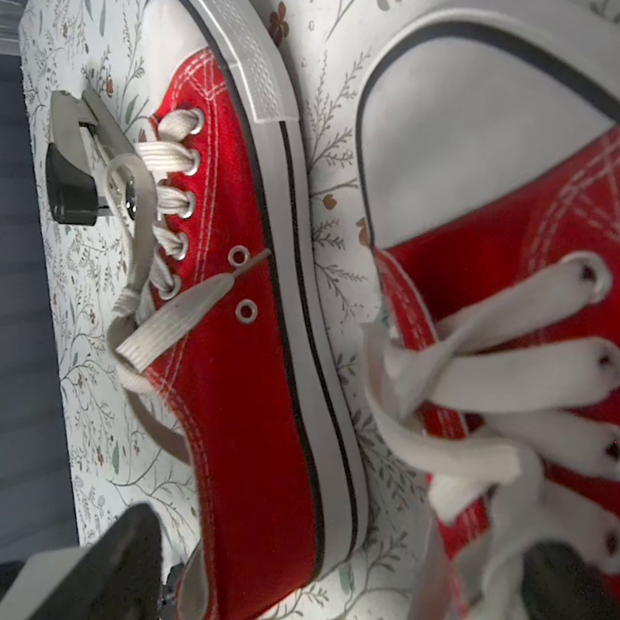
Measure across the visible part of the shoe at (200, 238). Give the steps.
Real size ≈ 22.4 cm
Edge pixels: (140, 41), (305, 583)
Size in the image = √((305 - 140)² + (583 - 41)²) = 567 px
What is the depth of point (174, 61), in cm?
22.2
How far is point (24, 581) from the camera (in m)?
0.100
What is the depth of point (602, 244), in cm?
10.8
